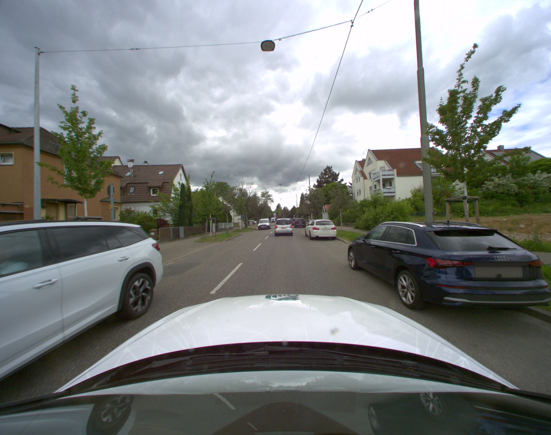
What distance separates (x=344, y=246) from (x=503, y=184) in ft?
92.9

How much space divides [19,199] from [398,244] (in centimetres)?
2154

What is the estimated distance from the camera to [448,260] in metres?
2.93

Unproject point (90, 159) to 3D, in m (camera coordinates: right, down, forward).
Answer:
(-6.12, -1.81, 6.69)

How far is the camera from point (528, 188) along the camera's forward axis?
85.1 ft

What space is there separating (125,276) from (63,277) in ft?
2.95

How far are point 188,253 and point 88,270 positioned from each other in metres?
8.40

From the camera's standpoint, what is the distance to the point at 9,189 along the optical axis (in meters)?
13.4

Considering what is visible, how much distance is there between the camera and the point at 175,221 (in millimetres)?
19752

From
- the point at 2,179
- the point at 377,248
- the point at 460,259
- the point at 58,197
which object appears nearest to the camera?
the point at 460,259

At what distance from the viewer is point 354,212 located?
32493 millimetres

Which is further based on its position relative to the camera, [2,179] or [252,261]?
[2,179]

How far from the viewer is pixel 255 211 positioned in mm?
54165

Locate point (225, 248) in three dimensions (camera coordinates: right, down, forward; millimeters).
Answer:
(-3192, 1882, 12097)

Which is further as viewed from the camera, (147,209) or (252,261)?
(147,209)

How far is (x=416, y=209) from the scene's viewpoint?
23.2 meters

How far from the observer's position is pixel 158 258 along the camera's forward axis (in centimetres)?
403

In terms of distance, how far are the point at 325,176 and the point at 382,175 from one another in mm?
33607

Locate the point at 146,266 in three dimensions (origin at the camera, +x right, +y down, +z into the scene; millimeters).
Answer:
(-2333, 871, 3615)

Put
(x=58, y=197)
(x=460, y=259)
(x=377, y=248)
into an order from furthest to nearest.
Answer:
(x=58, y=197) > (x=377, y=248) > (x=460, y=259)

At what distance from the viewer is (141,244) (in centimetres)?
377

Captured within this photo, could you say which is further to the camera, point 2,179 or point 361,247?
point 2,179

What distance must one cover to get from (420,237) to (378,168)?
3553 cm
